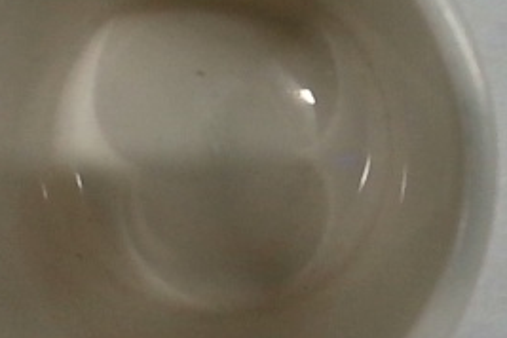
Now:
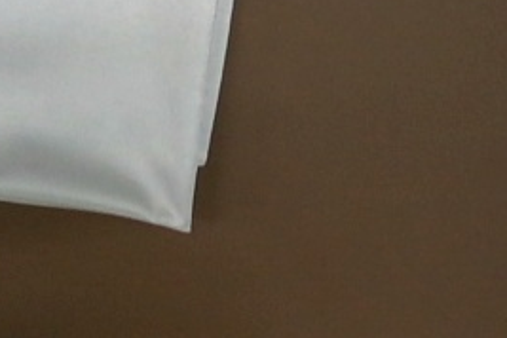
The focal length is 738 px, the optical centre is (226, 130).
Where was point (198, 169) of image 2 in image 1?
out of view
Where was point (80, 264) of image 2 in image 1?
out of view
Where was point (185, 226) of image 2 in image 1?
out of view
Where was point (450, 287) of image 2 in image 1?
out of view
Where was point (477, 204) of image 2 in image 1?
out of view
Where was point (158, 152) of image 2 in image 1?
out of view
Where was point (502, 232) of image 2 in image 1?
out of view
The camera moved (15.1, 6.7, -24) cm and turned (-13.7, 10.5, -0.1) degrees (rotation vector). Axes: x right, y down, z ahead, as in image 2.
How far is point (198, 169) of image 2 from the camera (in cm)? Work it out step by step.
In image 1: out of view, so can't triangulate
Estimated depth ≈ 49.1 cm
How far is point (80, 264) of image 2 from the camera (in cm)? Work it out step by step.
In image 1: out of view, so can't triangulate
Estimated depth ≈ 50.2 cm
